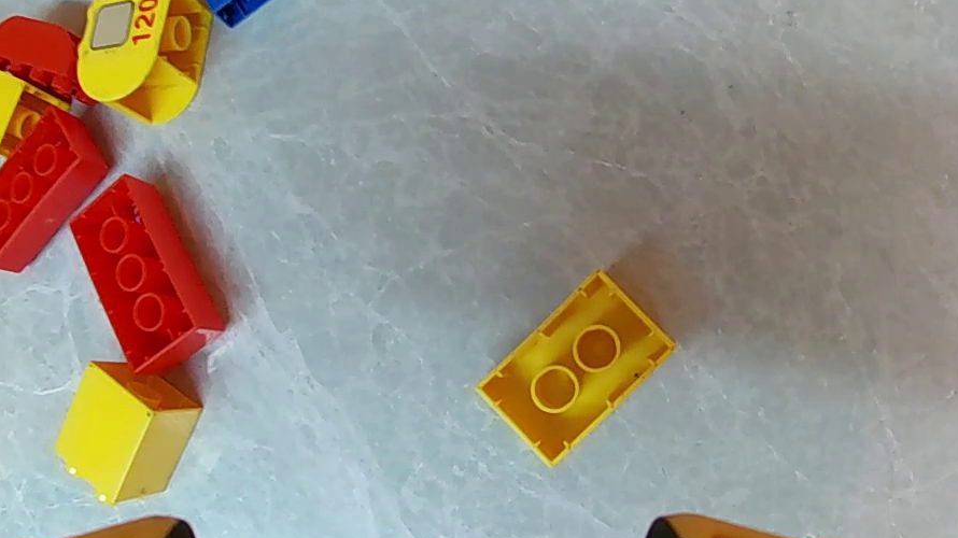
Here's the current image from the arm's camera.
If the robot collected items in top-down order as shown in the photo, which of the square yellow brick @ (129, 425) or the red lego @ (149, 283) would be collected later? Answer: the square yellow brick
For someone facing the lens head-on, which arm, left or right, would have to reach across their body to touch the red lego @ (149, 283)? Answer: left
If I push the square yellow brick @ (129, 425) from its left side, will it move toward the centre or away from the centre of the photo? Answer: toward the centre
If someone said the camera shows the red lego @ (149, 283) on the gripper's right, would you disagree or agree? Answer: disagree
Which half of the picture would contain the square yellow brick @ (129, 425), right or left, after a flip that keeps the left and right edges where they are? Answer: left
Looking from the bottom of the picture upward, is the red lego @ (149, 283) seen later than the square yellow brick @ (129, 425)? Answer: yes
